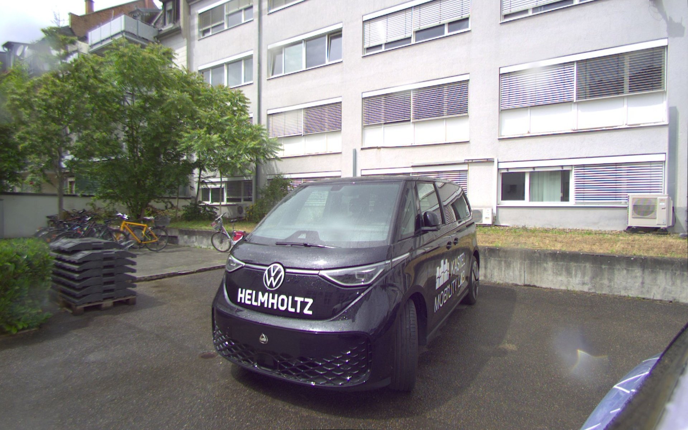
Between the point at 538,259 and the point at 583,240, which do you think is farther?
the point at 583,240

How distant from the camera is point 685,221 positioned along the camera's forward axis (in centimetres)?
960

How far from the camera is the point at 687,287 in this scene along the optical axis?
219 inches

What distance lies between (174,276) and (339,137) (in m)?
9.59

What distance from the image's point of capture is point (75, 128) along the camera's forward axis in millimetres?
12210

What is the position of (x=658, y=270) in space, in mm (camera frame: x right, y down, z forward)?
(5145, 928, 5739)

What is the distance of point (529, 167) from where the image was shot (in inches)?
454

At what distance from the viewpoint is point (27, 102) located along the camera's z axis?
10.5 m

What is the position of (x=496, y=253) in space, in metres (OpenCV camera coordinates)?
(3.08, 0.81, 6.97)

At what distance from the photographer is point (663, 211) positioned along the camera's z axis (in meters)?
9.48

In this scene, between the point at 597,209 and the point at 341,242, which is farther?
the point at 597,209

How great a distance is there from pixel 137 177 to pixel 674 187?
1731 cm

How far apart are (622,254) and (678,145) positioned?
6.12m

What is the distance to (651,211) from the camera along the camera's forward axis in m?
9.62

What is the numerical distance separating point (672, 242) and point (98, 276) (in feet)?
34.1

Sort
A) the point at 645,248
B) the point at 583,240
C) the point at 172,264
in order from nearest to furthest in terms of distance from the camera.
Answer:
the point at 645,248
the point at 583,240
the point at 172,264

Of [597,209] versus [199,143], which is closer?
[597,209]

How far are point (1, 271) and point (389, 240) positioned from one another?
14.4 ft

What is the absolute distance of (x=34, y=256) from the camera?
4421mm

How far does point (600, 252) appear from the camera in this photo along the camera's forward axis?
6159mm

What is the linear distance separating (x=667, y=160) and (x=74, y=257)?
1378 cm

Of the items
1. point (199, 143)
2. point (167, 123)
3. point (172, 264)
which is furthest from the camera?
point (167, 123)

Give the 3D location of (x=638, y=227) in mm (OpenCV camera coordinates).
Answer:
(8035, 437, 9567)
